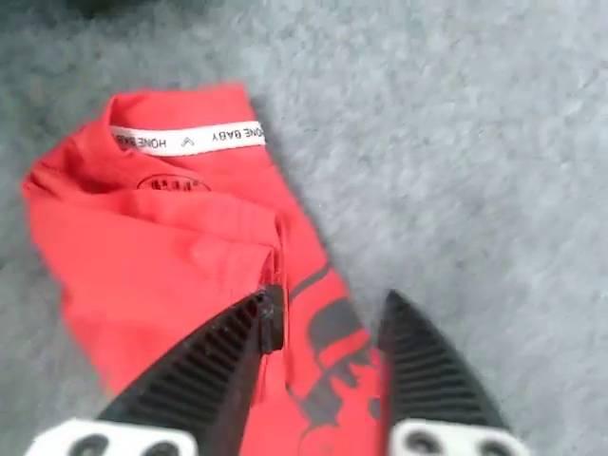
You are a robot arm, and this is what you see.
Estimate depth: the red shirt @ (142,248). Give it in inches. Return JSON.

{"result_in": 8}

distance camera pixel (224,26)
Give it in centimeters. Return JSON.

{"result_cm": 21}

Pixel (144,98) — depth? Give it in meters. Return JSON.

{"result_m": 0.19}

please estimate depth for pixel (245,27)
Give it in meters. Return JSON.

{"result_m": 0.21}

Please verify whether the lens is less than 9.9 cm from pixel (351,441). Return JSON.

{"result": false}

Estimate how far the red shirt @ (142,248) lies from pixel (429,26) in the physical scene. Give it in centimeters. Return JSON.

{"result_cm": 18}

